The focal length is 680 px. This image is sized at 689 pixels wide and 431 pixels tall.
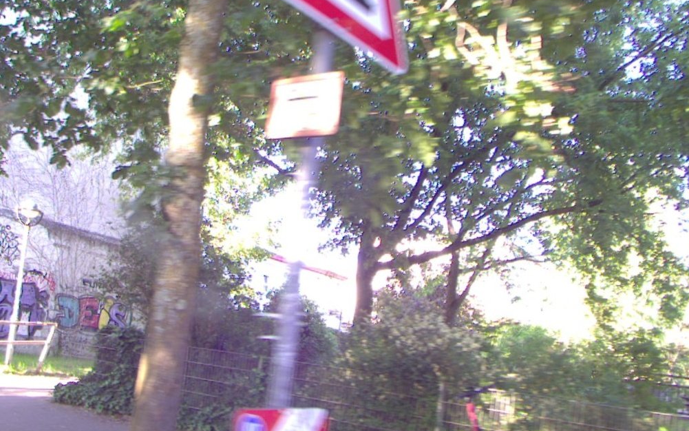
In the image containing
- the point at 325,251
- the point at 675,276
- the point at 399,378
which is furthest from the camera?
the point at 675,276

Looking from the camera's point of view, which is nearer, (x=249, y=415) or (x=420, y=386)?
(x=420, y=386)

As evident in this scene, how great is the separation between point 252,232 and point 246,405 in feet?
44.2

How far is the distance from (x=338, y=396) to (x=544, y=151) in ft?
17.1

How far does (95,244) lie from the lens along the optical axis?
71.7 ft

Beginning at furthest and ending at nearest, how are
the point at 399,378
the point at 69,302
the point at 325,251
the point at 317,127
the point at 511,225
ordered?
1. the point at 69,302
2. the point at 511,225
3. the point at 325,251
4. the point at 399,378
5. the point at 317,127

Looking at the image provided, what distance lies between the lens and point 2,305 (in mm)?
18870

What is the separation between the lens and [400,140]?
12.2 feet

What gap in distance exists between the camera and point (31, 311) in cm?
1965

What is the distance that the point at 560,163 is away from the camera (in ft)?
12.1

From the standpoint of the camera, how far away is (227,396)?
8789mm

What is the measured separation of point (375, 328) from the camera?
25.8 ft

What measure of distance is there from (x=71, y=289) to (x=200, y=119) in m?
19.1

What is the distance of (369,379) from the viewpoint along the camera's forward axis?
7.78 meters

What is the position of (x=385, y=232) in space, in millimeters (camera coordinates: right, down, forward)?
(237, 100, 4018)

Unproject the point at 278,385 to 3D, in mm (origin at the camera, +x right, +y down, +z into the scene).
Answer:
(-850, 2109, 8582)

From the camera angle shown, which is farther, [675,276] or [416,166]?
[675,276]

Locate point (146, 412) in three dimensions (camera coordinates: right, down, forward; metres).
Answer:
(-2.85, 2.71, 9.35)

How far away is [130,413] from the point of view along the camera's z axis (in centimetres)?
953

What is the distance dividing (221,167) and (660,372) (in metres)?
6.01

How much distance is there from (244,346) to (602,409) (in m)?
5.04

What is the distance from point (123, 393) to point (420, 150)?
7365 mm

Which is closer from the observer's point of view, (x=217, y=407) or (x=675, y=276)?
(x=217, y=407)
